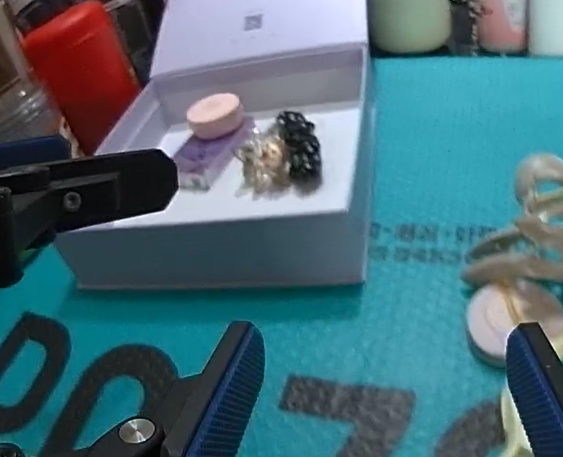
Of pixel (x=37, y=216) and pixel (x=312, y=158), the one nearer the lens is pixel (x=37, y=216).
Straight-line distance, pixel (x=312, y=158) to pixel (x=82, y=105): 25.2 cm.
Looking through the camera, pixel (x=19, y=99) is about 40.5 cm away.
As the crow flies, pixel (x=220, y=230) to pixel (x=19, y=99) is 26.1 cm.
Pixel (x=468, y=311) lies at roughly 26.5 cm from the camera.
